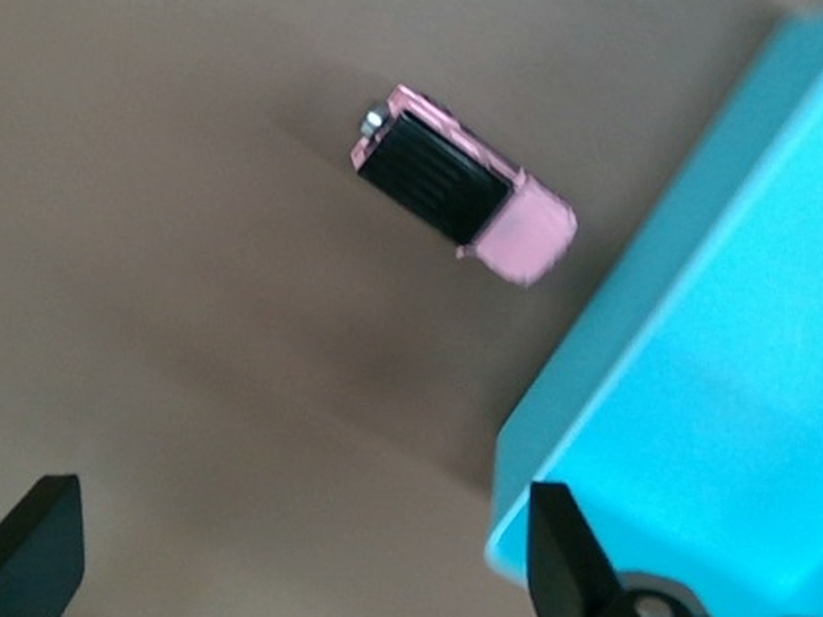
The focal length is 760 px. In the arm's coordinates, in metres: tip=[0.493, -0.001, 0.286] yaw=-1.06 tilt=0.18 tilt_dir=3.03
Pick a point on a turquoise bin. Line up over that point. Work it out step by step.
Turquoise bin: pixel (757, 411)
Spot straight below the gripper: (391, 196)
Gap right in the picture: about 0.222 m
Gap up in the picture: about -0.129 m
Picture right, in the arm's axes = (cos(yaw), sin(yaw)) = (cos(-1.06), sin(-1.06)) = (0.489, -0.872)
Picture up, in the arm's axes = (-sin(yaw), cos(yaw)) = (0.872, 0.489)
Move = gap right * picture right + gap up * picture up = 0.222 * (0.489, -0.872) + (-0.129) * (0.872, 0.489) = (-0.004, -0.257) m
Goal = tip + move = (0.493, -0.001) + (-0.004, -0.257) = (0.489, -0.258) m
Length of the move = sqrt((-0.004)^2 + (-0.257)^2) = 0.257 m
Lined up already (within 0.02 m)? 0.257 >= 0.02, so no
